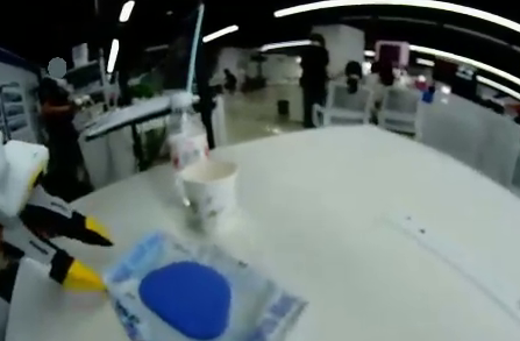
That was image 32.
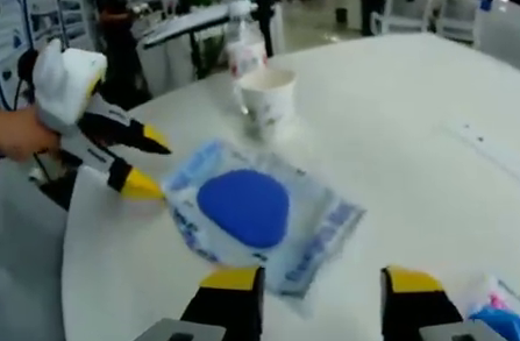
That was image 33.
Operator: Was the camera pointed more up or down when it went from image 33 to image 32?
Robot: up
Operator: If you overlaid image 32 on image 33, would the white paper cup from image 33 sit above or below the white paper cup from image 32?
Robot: above
